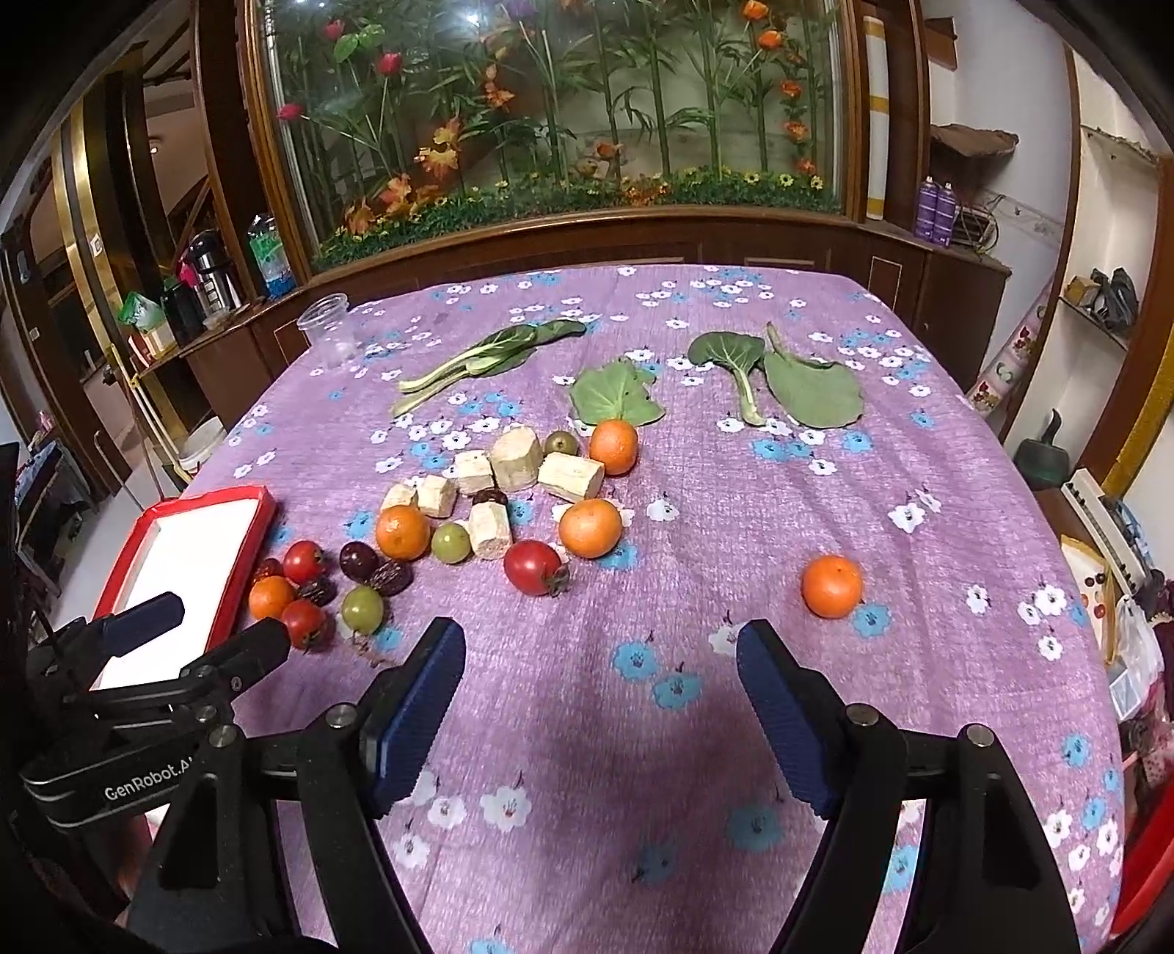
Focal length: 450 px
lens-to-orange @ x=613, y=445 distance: 288 millimeters
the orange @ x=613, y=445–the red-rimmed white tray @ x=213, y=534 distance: 371 millimeters
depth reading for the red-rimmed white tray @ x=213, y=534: 303 millimeters
